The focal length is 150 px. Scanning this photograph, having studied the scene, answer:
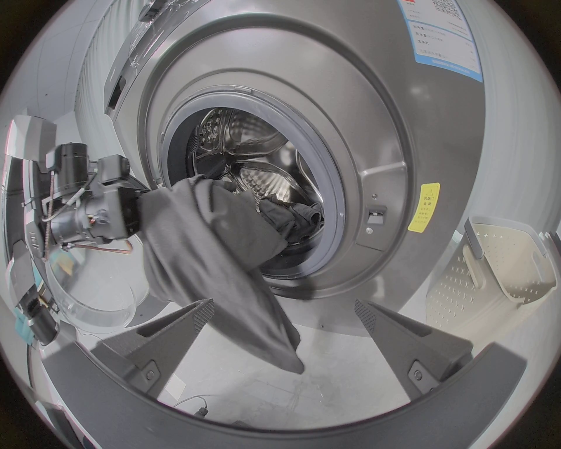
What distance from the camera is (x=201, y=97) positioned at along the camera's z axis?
4.88 inches

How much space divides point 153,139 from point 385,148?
13.01 inches

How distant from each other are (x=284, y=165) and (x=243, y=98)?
33.4cm

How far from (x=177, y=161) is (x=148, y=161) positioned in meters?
0.082

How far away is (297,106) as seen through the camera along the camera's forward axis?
0.361 feet

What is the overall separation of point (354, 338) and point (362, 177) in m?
0.513

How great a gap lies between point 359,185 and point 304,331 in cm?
51.4

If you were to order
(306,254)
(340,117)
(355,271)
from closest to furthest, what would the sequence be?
(340,117), (355,271), (306,254)

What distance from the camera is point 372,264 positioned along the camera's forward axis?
18.3cm

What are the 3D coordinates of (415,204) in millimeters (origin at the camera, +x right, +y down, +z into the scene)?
(126, -19, 112)

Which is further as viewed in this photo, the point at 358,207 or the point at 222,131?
the point at 222,131

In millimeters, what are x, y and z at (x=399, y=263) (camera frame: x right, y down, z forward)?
(150, 49, 158)

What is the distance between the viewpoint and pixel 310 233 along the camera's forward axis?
324 millimetres

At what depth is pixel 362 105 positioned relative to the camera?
0.089 meters

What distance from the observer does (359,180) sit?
0.131m

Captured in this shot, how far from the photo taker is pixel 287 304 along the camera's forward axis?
1.203ft

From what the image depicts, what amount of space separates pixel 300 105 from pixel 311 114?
1.2cm

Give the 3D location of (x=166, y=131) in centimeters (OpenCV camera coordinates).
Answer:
(-16.7, -13.6, 16.8)

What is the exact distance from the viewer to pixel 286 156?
41.9 centimetres

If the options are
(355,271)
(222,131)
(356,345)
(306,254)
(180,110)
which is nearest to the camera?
(180,110)

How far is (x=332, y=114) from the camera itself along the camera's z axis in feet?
0.341

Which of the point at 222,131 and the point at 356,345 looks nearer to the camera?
the point at 356,345
